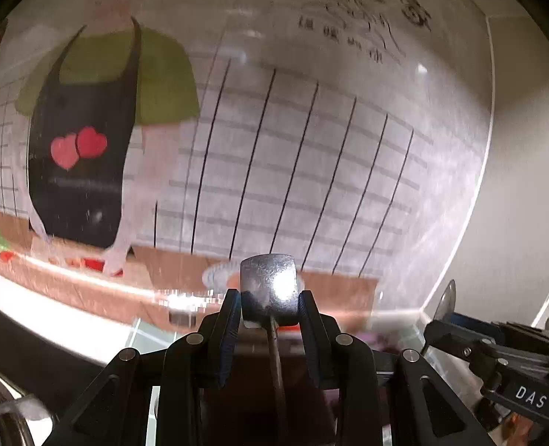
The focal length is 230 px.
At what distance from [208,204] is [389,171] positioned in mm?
193

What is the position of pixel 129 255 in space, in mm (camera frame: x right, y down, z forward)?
(-159, 34, 211)

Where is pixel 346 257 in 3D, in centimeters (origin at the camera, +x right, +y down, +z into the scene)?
(8.5, 4.0, 25.7)

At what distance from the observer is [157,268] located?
222 millimetres

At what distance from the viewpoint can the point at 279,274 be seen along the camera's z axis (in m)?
0.124

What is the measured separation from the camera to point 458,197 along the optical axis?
0.256m

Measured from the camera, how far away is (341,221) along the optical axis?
0.238 meters

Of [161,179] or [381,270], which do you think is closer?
[161,179]

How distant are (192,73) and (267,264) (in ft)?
0.568

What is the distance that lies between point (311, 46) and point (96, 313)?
0.393 meters

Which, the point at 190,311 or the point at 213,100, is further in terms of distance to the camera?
the point at 190,311

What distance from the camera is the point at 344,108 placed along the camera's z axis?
19.3 centimetres

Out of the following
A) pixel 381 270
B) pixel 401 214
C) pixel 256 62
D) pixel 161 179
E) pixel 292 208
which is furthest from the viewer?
pixel 381 270

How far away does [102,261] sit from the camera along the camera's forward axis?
20.7 centimetres

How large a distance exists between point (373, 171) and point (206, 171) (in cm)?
16.8

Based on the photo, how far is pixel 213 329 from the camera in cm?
8.1

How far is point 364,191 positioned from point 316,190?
0.056m

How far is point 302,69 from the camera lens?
173 millimetres

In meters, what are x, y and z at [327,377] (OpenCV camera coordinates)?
(0.018, 0.052, 0.063)

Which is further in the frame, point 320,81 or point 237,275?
point 237,275

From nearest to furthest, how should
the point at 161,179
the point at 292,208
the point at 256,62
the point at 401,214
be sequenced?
the point at 256,62 < the point at 161,179 < the point at 292,208 < the point at 401,214

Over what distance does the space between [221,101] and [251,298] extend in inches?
6.34

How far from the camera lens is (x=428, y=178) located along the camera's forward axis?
0.775ft
